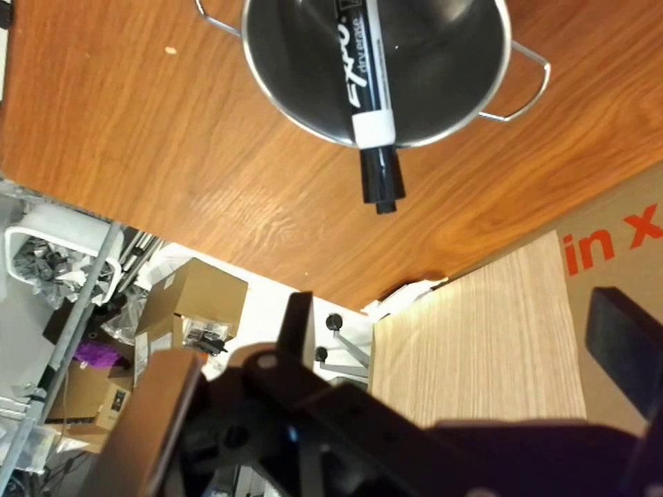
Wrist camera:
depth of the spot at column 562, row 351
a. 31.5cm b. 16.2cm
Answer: a.
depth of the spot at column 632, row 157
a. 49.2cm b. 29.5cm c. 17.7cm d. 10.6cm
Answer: b.
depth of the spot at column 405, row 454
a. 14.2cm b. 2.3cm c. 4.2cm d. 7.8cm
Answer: d.
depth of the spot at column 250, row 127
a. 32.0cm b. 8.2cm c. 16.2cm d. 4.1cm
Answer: a.
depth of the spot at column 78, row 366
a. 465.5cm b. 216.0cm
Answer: b.
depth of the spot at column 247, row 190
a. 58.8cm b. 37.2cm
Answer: b.
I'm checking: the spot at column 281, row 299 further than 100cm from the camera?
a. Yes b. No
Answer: a.
